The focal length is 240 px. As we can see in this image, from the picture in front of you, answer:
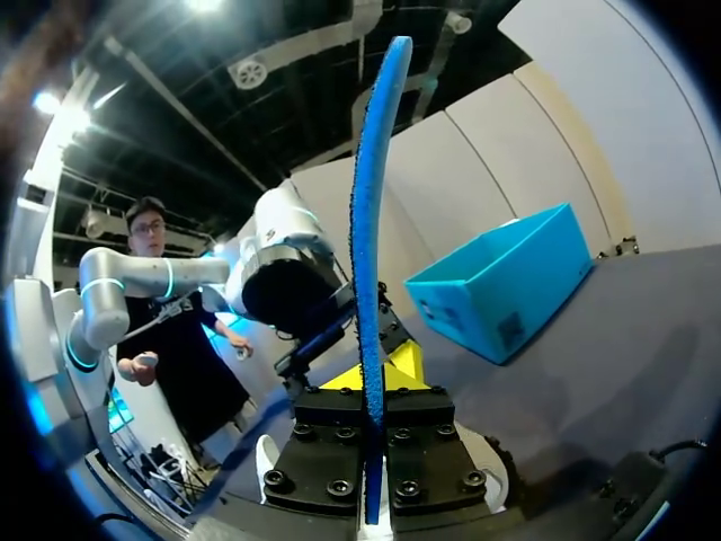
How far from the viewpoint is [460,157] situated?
67.10 inches

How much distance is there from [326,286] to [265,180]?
6600mm

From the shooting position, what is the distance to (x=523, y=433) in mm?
167

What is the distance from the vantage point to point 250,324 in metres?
1.814

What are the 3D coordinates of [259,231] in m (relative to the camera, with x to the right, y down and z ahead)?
(-0.160, -0.063, 0.294)

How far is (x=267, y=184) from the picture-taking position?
564.6cm

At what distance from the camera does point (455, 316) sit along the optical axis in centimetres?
38.5

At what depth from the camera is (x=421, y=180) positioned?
71.50 inches

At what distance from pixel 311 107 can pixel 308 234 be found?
546.9cm

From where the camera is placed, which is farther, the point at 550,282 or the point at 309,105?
the point at 309,105

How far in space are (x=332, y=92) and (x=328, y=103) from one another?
0.284 metres

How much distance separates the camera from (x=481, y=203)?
5.705 feet

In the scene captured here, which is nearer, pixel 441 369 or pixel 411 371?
pixel 411 371

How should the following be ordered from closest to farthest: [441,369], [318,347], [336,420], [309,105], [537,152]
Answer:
[336,420] → [318,347] → [441,369] → [537,152] → [309,105]

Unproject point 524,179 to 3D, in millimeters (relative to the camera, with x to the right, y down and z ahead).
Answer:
(1221, -803, 1558)

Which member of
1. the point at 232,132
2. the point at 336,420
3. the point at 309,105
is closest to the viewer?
the point at 336,420

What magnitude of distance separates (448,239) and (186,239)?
701.6cm

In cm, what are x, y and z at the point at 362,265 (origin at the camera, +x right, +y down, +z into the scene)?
(-0.4, -0.3, 7.0)

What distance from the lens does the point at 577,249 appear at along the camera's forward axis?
32.3cm

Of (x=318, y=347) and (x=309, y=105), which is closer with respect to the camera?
(x=318, y=347)

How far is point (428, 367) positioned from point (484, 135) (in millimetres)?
1959

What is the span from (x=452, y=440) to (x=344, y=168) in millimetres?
1947

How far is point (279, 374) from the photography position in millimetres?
204
